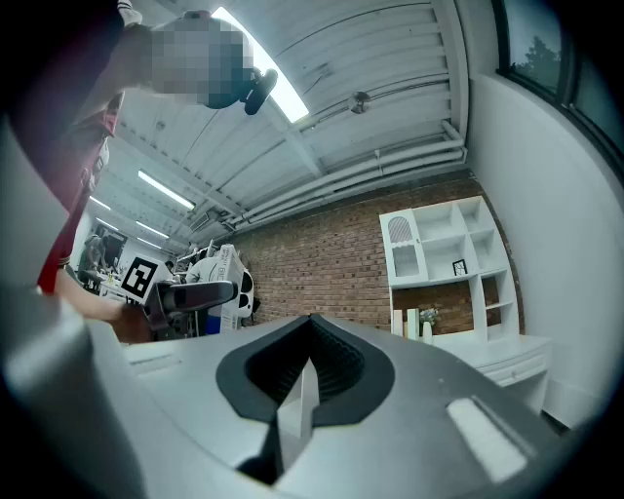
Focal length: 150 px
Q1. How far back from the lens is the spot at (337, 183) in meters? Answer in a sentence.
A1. Along the camera's viewing axis, the spot at (337, 183) is 1.8 m out.

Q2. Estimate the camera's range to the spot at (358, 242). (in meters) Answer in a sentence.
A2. Looking through the camera, the spot at (358, 242) is about 1.7 m away.

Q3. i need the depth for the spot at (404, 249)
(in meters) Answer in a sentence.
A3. Along the camera's viewing axis, the spot at (404, 249) is 1.1 m out.

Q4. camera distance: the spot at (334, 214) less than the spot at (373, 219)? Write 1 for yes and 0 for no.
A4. 0

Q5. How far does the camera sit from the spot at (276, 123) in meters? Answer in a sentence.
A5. The camera sees the spot at (276, 123) at a depth of 1.2 m.

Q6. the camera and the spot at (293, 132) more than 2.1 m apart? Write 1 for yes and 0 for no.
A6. 0

